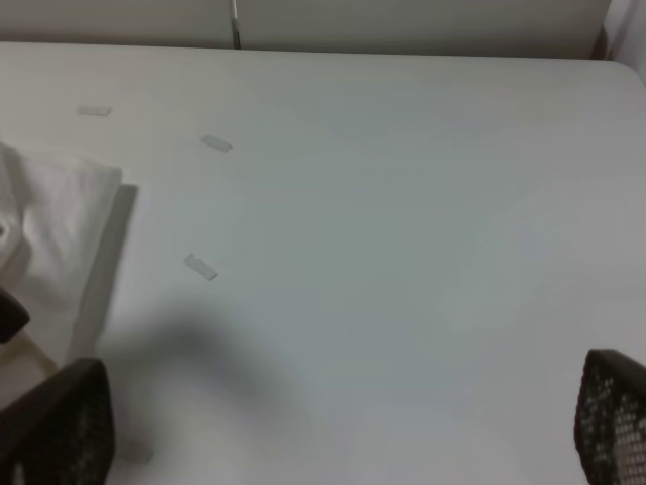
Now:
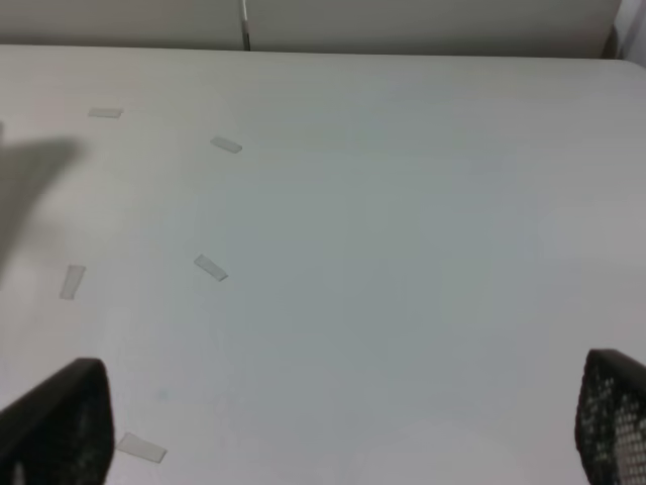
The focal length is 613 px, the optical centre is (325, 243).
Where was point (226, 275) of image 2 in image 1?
[216, 274]
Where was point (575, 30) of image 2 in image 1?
[565, 31]
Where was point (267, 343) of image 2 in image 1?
[258, 343]
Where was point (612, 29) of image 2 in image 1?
[601, 30]
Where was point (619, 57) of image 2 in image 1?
[608, 57]
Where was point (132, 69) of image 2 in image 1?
[121, 67]
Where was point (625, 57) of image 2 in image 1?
[614, 57]
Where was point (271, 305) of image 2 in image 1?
[261, 305]
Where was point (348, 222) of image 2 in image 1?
[339, 222]
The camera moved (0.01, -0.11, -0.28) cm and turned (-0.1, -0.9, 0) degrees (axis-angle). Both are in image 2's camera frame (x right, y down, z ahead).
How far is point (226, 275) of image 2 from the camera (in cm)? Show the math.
Match in image 1: (216, 274)
Lens distortion: small
Corrected for the turn = (216, 274) rotated by (0.1, 0.9, 0) degrees = (226, 273)
Parallax in y = 273 − 275 = -2 px, too small to triangulate
Depth ≈ 45.8 cm
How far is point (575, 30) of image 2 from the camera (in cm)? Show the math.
Match in image 1: (565, 31)
Lens distortion: small
Corrected for the turn = (565, 31) rotated by (0.1, 0.9, 0) degrees = (576, 28)
Parallax in y = 28 − 30 = -2 px, too small to triangulate
Depth ≈ 67.6 cm
